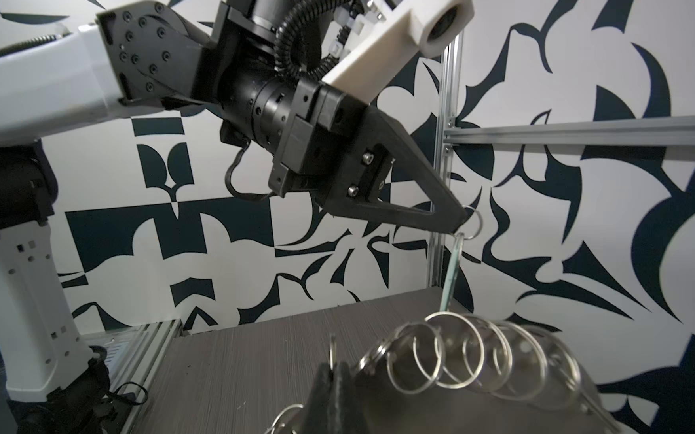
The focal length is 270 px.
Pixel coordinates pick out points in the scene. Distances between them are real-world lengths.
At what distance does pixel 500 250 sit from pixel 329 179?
1.869 feet

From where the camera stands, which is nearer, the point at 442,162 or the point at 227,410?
the point at 227,410

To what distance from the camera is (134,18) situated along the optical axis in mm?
172

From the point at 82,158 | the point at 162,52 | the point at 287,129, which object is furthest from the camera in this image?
the point at 82,158

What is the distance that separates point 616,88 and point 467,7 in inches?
15.82

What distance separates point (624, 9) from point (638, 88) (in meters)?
0.10

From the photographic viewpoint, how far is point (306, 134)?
0.477 ft

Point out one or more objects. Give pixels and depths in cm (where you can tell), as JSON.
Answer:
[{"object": "keyring", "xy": [463, 365]}, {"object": "key", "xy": [454, 269]}, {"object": "flecked table", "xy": [237, 374], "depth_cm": 50.3}]

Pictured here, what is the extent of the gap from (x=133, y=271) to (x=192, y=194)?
227 millimetres

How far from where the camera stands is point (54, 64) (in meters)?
0.20

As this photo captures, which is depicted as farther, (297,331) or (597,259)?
(297,331)

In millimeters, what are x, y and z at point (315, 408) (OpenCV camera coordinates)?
(-9, 48, 69)

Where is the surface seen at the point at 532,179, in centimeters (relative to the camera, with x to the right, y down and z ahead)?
(35.1, -6.7, 53.0)

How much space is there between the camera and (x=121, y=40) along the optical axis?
182 mm

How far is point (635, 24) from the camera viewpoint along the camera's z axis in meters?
0.38

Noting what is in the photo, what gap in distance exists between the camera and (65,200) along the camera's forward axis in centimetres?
53.3

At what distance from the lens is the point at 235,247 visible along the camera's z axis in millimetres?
661

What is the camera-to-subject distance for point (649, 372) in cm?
39.0
